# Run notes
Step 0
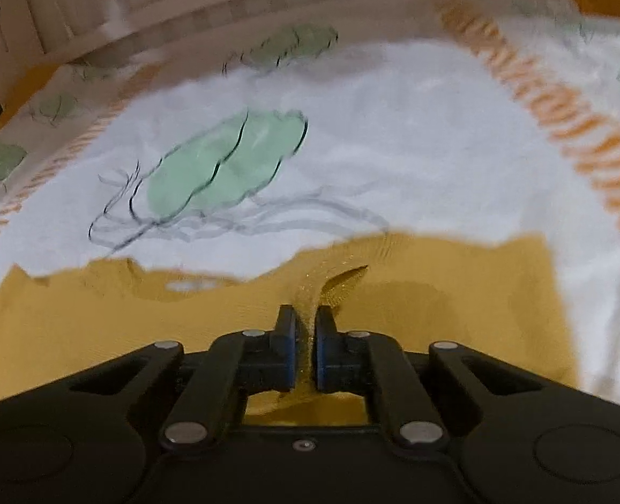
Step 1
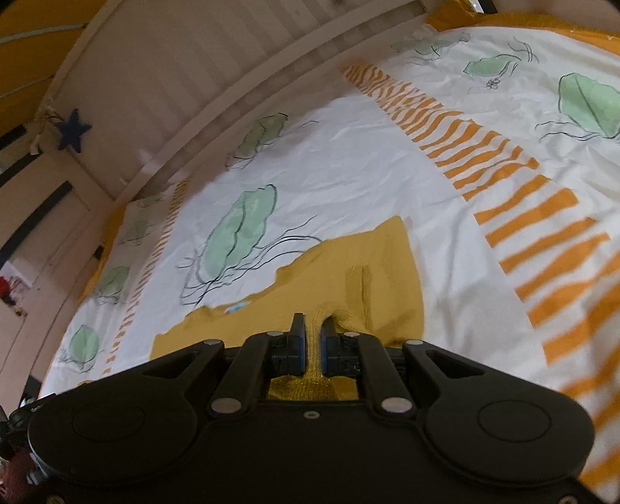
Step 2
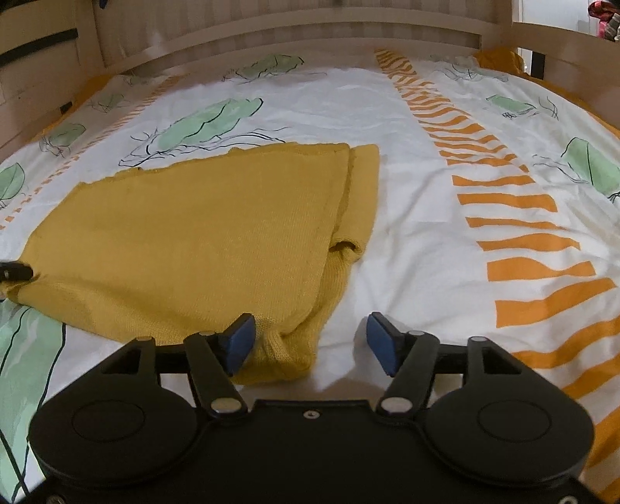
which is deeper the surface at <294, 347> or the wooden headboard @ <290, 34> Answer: wooden headboard @ <290, 34>
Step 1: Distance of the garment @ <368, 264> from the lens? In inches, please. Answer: 10.6
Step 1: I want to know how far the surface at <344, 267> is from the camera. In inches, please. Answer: 11.3
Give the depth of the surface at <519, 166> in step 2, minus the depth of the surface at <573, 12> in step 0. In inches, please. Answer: -17.9
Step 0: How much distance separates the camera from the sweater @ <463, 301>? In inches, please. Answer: 7.9
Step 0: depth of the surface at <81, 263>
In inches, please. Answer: 14.3
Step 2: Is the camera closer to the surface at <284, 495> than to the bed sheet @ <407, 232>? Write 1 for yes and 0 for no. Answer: 1
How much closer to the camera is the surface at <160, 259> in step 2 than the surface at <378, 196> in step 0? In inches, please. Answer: 4.9
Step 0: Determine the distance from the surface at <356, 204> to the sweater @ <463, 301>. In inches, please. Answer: 5.4
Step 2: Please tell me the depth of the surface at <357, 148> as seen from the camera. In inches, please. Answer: 10.3
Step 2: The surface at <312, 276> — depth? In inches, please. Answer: 6.3
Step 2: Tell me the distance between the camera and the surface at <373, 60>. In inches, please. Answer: 30.5
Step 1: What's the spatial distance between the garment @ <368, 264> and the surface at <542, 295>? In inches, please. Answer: 6.3
